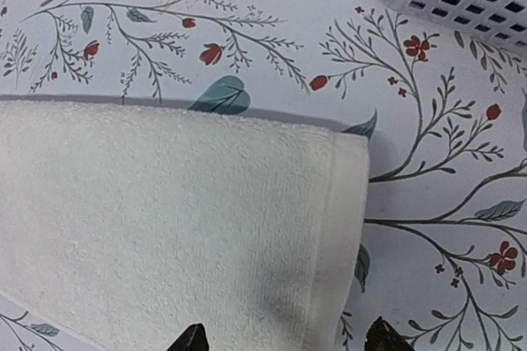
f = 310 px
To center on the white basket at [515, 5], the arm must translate right.
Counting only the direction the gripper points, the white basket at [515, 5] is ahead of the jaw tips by 1.3 inches.
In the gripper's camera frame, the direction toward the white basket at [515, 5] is up.
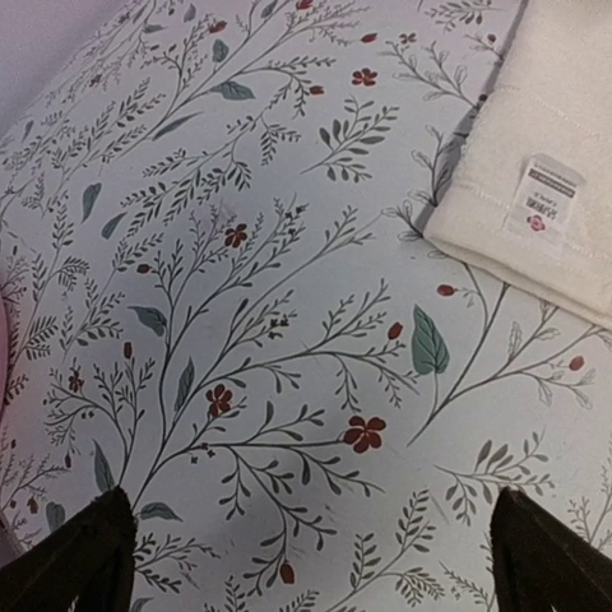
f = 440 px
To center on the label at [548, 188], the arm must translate right.
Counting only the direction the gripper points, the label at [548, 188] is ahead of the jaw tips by 5.2 inches.
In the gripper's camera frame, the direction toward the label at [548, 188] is up.
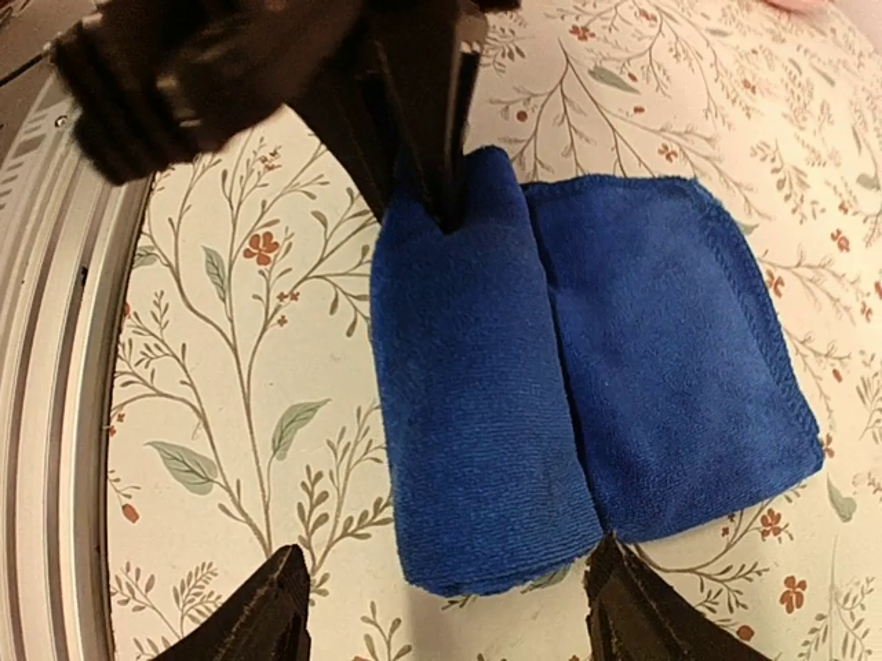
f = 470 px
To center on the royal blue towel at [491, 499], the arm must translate right.
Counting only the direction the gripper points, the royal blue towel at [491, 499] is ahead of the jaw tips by 0.6 inches.
